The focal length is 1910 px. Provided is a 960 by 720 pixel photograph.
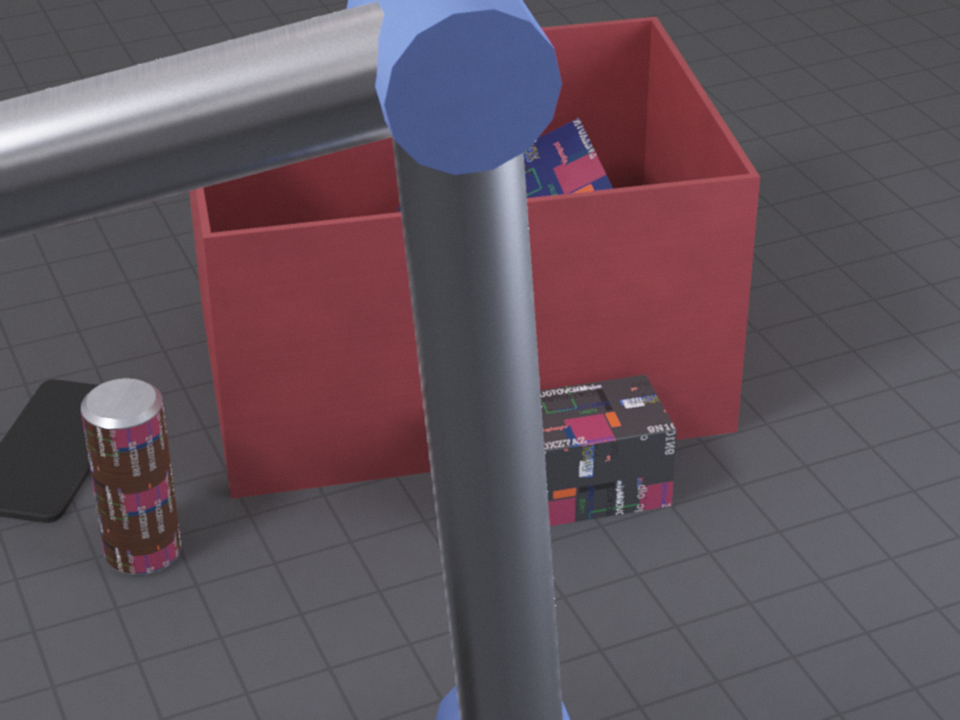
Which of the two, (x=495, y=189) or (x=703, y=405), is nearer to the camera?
(x=495, y=189)

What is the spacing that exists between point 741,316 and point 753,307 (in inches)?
7.96

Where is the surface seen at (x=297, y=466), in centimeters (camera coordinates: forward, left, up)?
(136.7, 13.1, -7.6)

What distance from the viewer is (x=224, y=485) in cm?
138.4

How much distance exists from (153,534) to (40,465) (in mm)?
153

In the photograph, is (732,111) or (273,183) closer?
(273,183)

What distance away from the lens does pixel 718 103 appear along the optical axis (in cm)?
186.1

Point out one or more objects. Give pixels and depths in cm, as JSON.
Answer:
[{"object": "can", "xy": [132, 476], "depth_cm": 125.1}]

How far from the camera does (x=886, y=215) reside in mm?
1687

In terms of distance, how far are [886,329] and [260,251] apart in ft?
1.816

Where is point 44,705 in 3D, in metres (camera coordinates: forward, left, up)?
(1.206, 0.276, -0.219)

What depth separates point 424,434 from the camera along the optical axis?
137.4 cm

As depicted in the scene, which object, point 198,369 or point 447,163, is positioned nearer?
point 447,163

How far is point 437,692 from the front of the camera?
1.213m

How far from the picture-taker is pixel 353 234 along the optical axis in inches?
49.85

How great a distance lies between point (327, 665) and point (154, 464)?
17.5 cm

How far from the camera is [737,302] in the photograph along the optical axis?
1363 millimetres

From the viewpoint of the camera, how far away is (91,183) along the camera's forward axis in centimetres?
75.7
